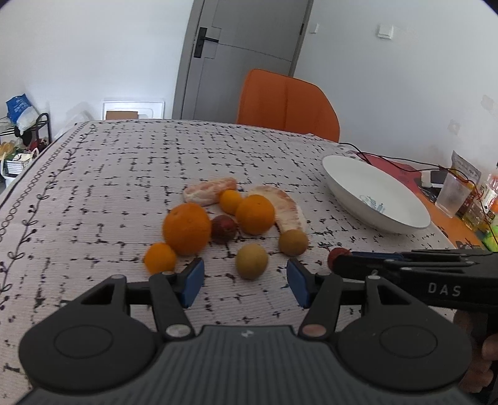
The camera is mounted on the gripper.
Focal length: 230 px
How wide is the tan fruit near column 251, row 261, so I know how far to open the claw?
I'd say 3 cm.
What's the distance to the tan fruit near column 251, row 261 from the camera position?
It's about 17 cm away.
